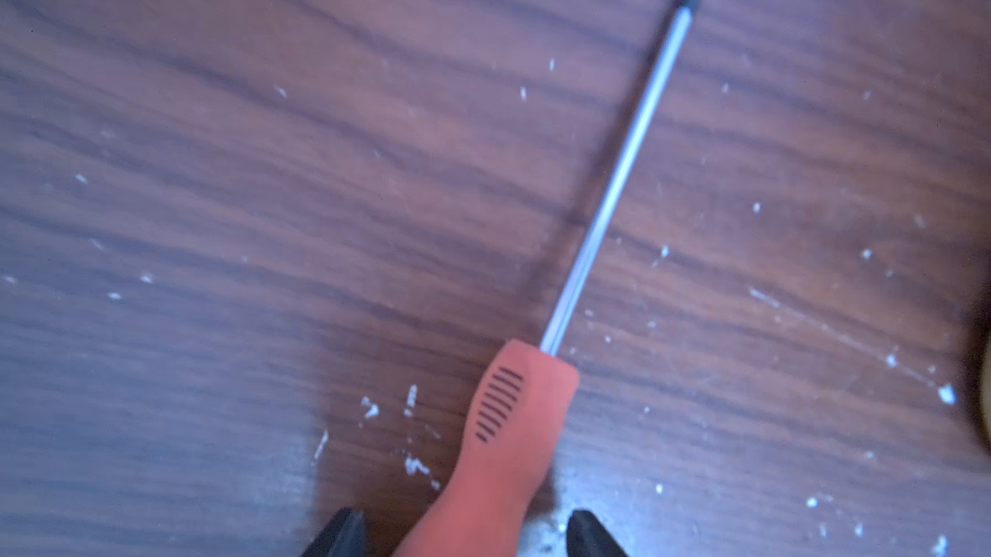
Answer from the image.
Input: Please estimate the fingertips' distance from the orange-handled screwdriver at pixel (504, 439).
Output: 3.0 centimetres
